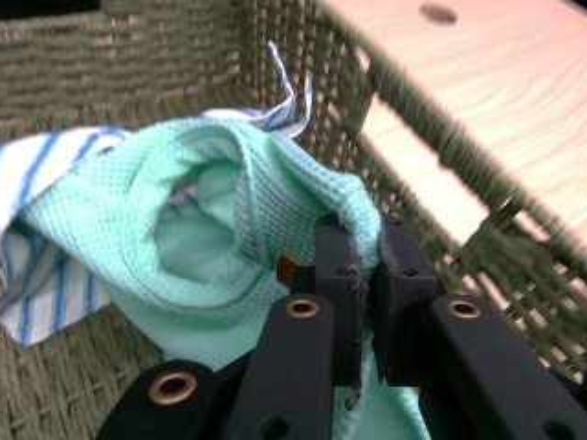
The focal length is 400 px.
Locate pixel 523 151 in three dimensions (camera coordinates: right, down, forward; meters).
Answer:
(0.204, -0.061, 0.337)

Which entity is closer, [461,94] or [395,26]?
[461,94]

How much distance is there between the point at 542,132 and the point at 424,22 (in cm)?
19.7

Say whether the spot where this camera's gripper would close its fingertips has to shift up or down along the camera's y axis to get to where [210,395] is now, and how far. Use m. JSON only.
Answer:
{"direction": "down", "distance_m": 0.017}

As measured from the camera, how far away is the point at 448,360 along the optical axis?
61 mm

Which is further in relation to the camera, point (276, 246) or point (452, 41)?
point (452, 41)

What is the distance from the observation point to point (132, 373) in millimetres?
194

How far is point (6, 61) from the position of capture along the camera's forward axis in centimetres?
24.7

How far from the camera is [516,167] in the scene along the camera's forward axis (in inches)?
12.70

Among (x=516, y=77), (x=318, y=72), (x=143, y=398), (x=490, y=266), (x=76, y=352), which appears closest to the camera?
(x=143, y=398)

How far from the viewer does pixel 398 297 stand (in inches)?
2.99

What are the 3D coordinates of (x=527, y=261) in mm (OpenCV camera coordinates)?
(87, 15, 142)

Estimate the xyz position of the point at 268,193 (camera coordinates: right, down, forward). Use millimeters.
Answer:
(-7, -7, 113)

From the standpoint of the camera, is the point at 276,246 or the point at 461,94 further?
the point at 461,94

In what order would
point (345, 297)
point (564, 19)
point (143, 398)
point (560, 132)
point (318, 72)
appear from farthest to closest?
point (564, 19)
point (560, 132)
point (318, 72)
point (345, 297)
point (143, 398)

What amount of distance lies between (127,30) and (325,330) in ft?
0.88

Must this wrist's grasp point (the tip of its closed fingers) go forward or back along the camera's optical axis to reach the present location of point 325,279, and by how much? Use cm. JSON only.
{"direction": "back", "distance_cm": 3.5}

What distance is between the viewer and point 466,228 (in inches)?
10.93

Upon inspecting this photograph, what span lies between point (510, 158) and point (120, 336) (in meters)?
0.32

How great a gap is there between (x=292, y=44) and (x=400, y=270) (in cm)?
19.5

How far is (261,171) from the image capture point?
0.11 metres

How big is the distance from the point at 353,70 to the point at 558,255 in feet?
0.40

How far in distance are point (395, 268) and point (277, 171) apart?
0.152 ft

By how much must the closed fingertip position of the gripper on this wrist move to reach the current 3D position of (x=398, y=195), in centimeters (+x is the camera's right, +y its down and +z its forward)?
(3.5, -2.0, 8.4)

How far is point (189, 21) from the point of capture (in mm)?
276

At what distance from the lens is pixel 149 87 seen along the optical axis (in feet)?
0.98

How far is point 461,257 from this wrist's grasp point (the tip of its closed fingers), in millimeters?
83
